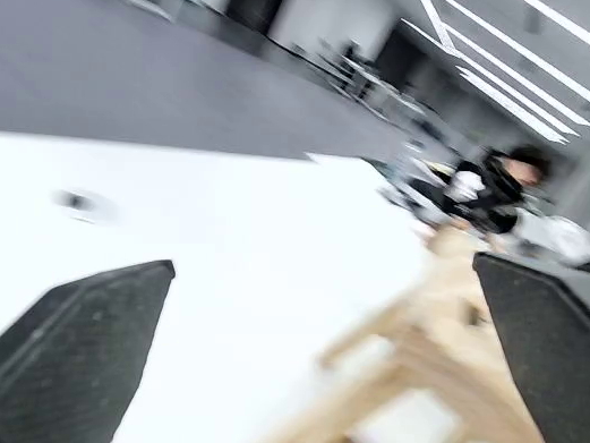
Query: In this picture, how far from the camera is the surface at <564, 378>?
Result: 2.4 inches
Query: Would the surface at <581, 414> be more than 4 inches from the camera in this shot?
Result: no
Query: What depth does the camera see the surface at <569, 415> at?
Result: 2.3 inches
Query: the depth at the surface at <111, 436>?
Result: 2.6 inches
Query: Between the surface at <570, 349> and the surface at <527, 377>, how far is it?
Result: 0.6 inches
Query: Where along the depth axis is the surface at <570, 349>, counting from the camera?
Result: 2.4 inches
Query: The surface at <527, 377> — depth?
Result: 2.8 inches
